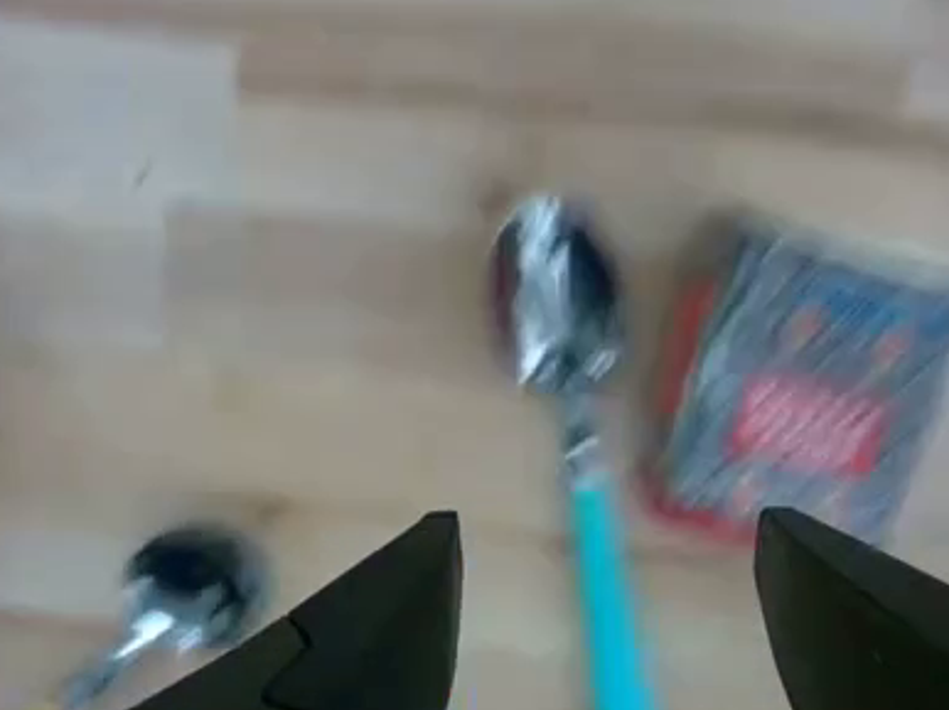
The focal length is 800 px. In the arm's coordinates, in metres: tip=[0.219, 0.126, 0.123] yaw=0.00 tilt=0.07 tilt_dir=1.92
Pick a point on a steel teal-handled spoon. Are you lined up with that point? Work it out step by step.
Steel teal-handled spoon: pixel (559, 298)
Where the gripper would land: (599, 359)
Error right in the image: about -0.011 m
Error up in the image: about 0.018 m
Image right, in the arm's axes = (cos(yaw), sin(yaw)) = (cos(0.00), sin(0.00)) = (1.000, 0.000)
Image up, in the arm's axes = (-sin(yaw), cos(yaw)) = (0.000, 1.000)
Move = error right * image right + error up * image up = -0.011 * (1.000, 0.000) + 0.018 * (0.000, 1.000) = (-0.011, 0.018) m
Target = tip + move = (0.219, 0.126) + (-0.011, 0.018) = (0.208, 0.144) m
Length of the move = sqrt((-0.011)^2 + 0.018^2) = 0.021 m
Lined up (within 0.02 m)? 0.021 >= 0.02, so no
